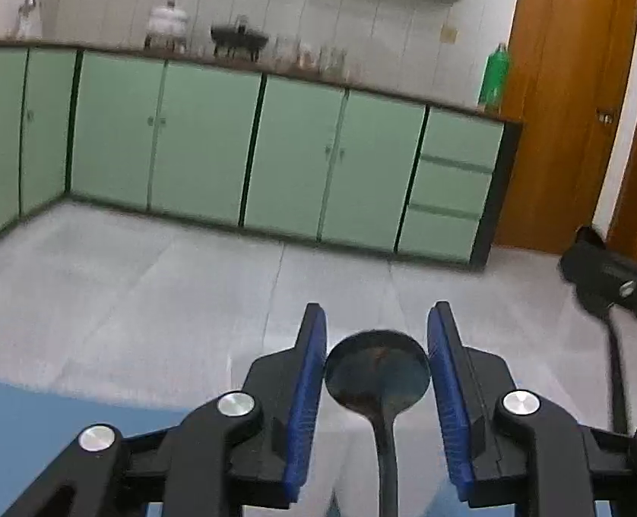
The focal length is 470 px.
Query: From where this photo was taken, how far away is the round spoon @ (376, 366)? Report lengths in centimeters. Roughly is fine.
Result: About 13 cm from the camera.
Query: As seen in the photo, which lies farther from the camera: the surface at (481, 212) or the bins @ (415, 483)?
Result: The surface at (481, 212) is further.
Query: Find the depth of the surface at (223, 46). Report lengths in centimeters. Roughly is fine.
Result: The surface at (223, 46) sits about 203 cm away.
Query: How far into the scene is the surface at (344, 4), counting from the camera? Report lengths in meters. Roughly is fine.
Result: 2.16 m, roughly.
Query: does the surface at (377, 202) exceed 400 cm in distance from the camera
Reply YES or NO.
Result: NO
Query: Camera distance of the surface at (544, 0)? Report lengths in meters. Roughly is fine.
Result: About 2.06 m from the camera.
